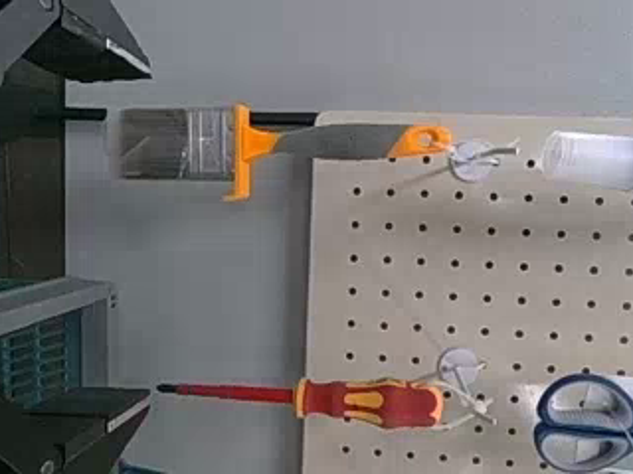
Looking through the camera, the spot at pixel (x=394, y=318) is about 37 centimetres away.
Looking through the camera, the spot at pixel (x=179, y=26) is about 42 centimetres away.
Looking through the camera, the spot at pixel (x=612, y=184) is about 24 centimetres away.
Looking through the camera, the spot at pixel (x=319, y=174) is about 38 centimetres away.
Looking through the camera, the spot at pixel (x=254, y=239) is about 42 centimetres away.
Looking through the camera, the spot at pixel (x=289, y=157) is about 41 centimetres away.
